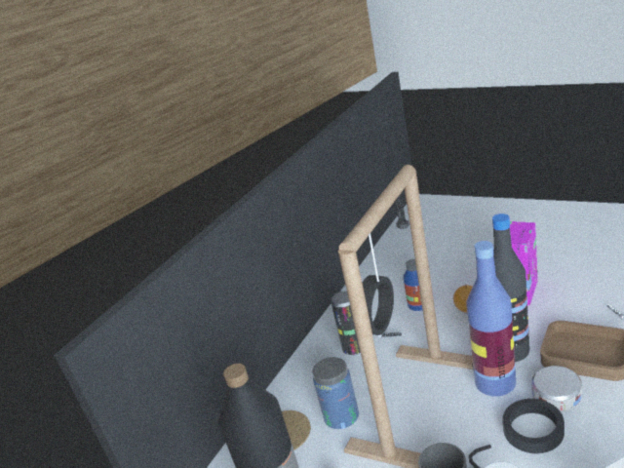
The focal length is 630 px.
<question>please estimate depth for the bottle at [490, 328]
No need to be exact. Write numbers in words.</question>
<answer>One hundred six centimetres.</answer>
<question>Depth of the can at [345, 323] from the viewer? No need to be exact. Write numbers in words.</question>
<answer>One hundred twenty-eight centimetres.</answer>
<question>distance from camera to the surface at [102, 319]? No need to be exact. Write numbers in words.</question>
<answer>Ninety-three centimetres.</answer>
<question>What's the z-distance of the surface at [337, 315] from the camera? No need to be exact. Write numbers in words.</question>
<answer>One hundred twenty-seven centimetres.</answer>
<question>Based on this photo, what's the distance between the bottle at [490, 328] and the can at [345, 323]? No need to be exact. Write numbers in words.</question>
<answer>Thirty-two centimetres.</answer>
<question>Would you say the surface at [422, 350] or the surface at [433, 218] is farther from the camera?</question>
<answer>The surface at [433, 218].</answer>
